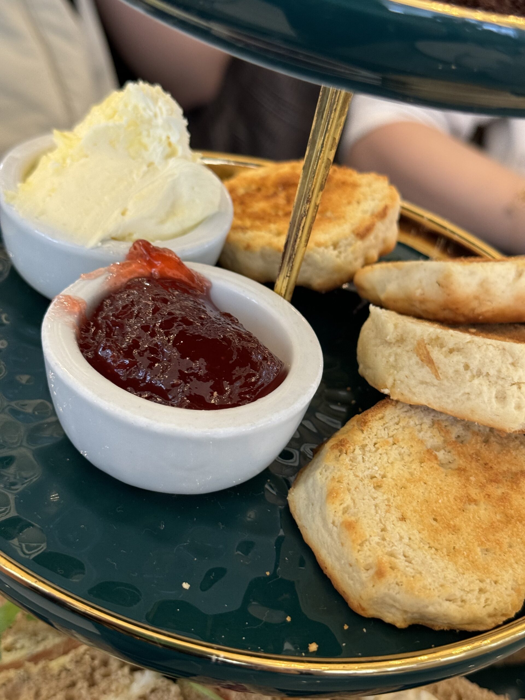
Not the length, the width: how wide is the scone at [332, 232]?
=> 6.3 centimeters.
How far are the white bowl of jam at [164, 425] and the strawberry jam at [175, 339] from each other?
=> 3.0 centimeters.
How much is the width of the white bowl of jam at [164, 425]?
=> 7.5 centimeters.
depth of the white bowl of jam at [164, 425]
=> 24.4 centimeters.
